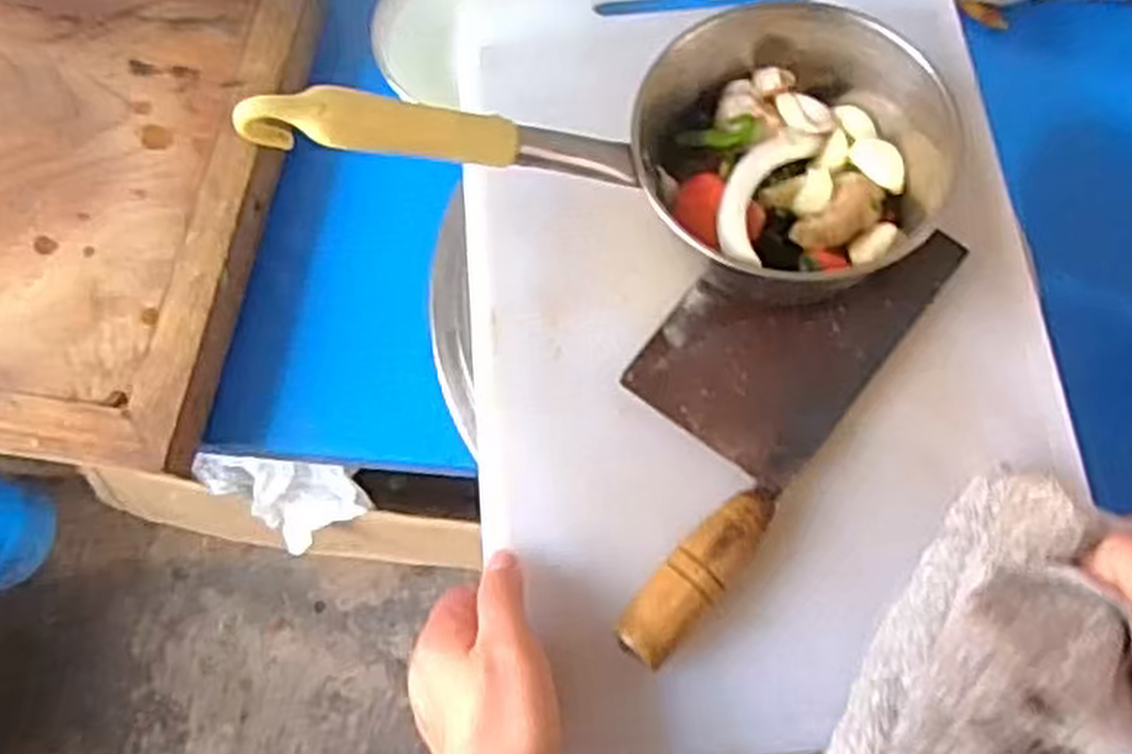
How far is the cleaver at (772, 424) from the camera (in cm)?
52.2
